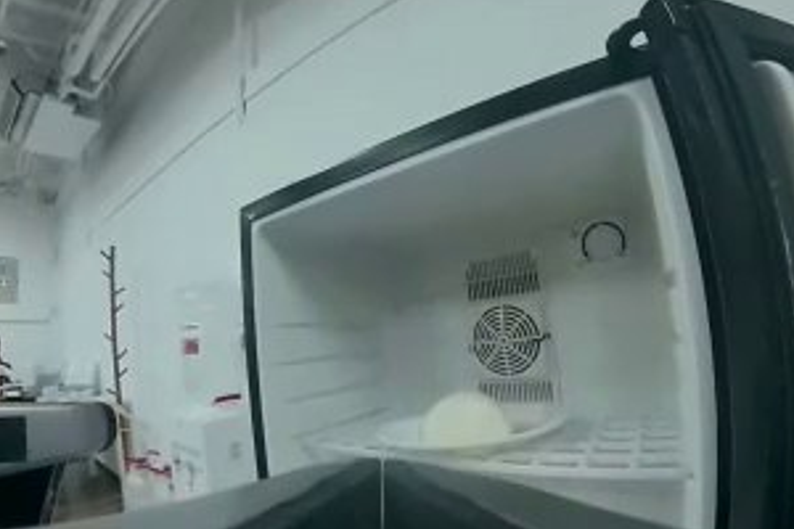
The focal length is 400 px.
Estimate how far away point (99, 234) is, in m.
2.726
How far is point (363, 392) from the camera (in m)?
0.490
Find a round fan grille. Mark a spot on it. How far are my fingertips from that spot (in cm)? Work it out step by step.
Where the fingertips would meet: pixel (365, 449), depth ~ 10.7 cm
Round fan grille: pixel (506, 337), depth ~ 43.6 cm
Forward = object depth - fingertip depth = 43.6 - 10.7 = 32.9 cm
Right of the fingertips ~ 13.9 cm
Down from the fingertips ~ 3.2 cm
Distance = sqrt(forward**2 + right**2 + down**2) = sqrt(32.9**2 + 13.9**2 + 3.2**2) = 35.9 cm
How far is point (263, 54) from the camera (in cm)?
156.3
